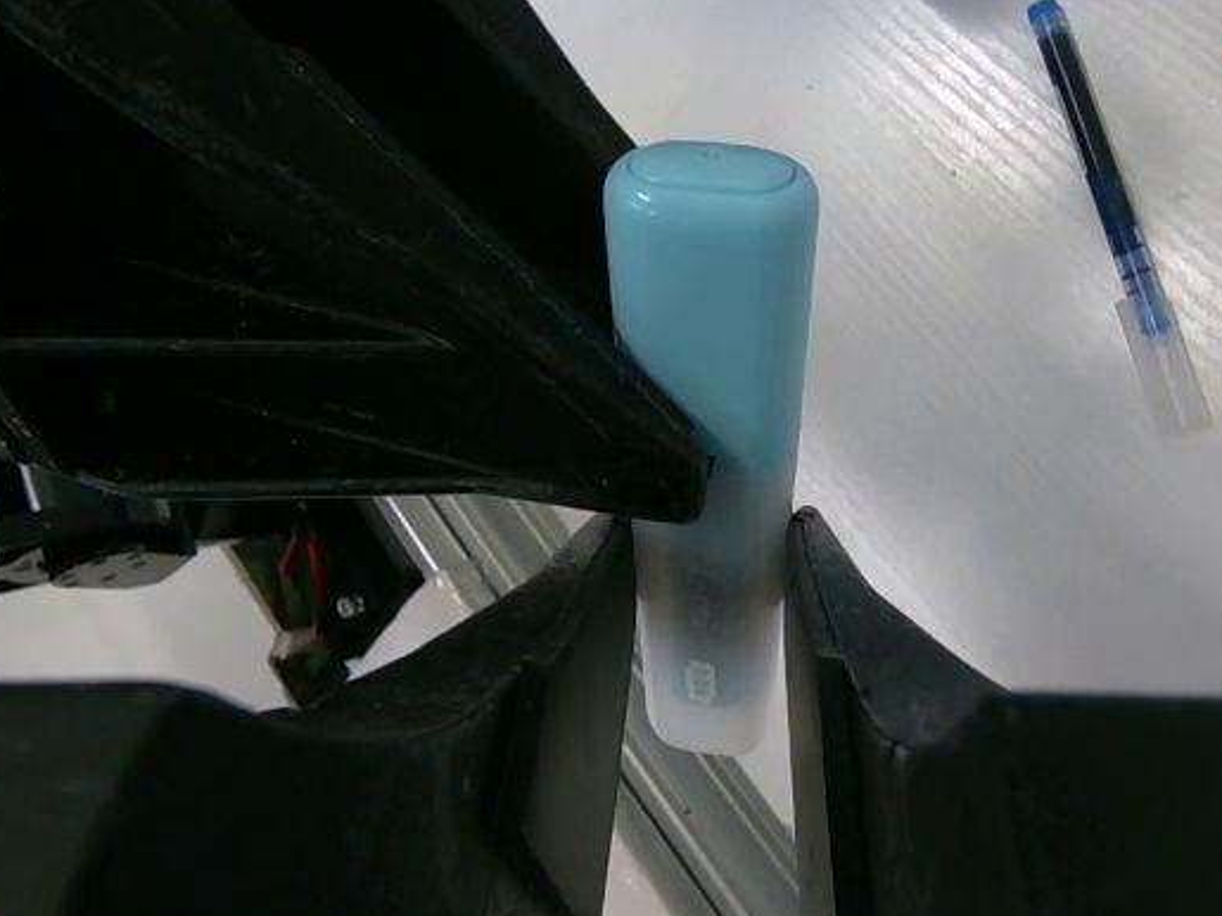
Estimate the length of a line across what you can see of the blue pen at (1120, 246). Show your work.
Real size: about 14.1 cm
Edges: (1034, 5), (1187, 431)
Size in the image = sqrt((1187 - 1034)^2 + (431 - 5)^2) = 453 px
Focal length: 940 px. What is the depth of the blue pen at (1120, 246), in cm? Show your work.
Depth = focal length * real size / size in the image = 940 * 14.1 / 453 = 29.3 cm
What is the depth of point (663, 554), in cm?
13.2
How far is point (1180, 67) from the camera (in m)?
0.277
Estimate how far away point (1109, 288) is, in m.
0.290
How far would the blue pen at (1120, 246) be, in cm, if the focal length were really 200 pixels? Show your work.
Depth = focal length * real size / size in the image = 200 * 14.1 / 453 = 6.2 cm
